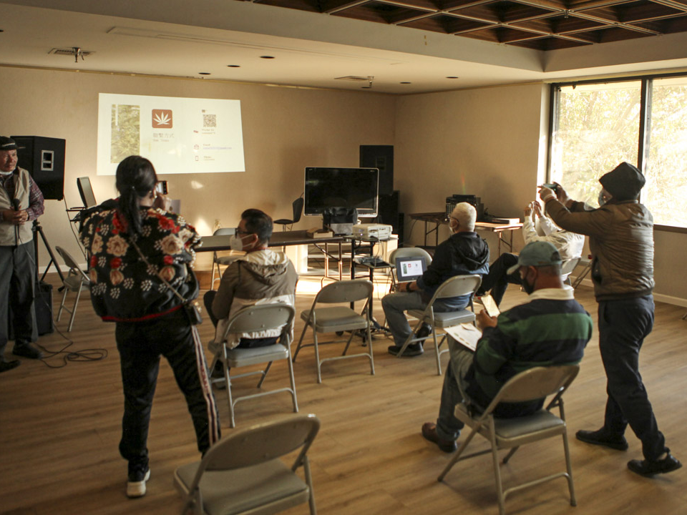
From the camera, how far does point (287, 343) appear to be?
3.82 metres

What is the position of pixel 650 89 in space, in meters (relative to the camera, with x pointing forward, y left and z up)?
(7.15, -3.55, 1.94)

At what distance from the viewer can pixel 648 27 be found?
6087 millimetres

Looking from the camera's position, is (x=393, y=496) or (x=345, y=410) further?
(x=345, y=410)

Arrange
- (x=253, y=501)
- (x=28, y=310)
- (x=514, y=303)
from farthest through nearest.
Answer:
(x=514, y=303)
(x=28, y=310)
(x=253, y=501)

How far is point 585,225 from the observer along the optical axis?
327cm

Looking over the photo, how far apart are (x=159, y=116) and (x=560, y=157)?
17.9 feet

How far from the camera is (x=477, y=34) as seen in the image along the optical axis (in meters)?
6.44

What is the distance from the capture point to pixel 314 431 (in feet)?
6.87

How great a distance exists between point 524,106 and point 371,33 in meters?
3.35

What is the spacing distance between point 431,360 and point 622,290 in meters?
2.01

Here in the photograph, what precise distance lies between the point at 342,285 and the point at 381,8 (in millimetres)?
2895

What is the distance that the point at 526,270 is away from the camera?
2.74m

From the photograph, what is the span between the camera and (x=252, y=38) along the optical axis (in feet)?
17.3

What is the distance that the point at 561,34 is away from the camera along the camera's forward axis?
20.7 ft

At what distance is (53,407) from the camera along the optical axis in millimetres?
3907

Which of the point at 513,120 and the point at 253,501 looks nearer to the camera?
the point at 253,501

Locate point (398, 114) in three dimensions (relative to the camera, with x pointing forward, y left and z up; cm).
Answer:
(1063, -96, 246)

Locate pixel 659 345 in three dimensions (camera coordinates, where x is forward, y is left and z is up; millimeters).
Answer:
(5436, -2772, -775)

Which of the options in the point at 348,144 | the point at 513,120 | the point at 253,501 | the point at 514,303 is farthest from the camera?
the point at 348,144

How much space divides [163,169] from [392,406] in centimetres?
584

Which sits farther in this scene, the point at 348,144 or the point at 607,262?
the point at 348,144

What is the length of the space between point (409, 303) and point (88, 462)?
2.55 m
